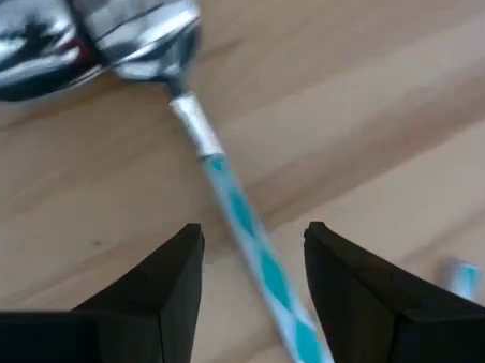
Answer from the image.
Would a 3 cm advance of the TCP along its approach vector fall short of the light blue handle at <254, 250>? No
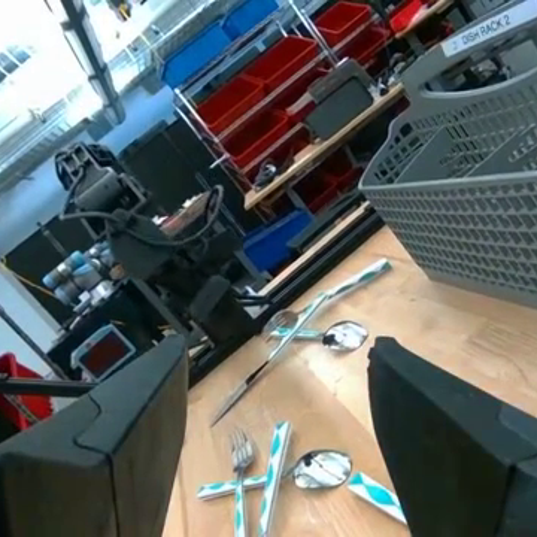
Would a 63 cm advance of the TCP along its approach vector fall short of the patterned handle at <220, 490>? No
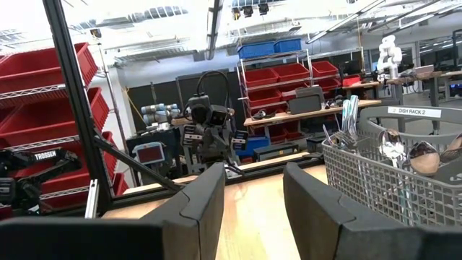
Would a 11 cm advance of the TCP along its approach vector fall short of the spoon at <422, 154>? Yes
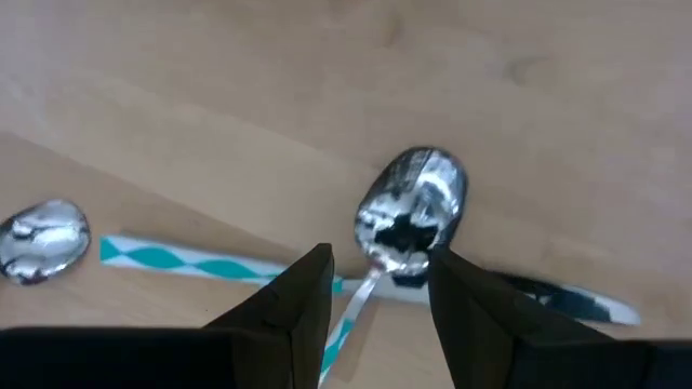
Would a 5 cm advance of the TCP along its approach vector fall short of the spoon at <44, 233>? Yes
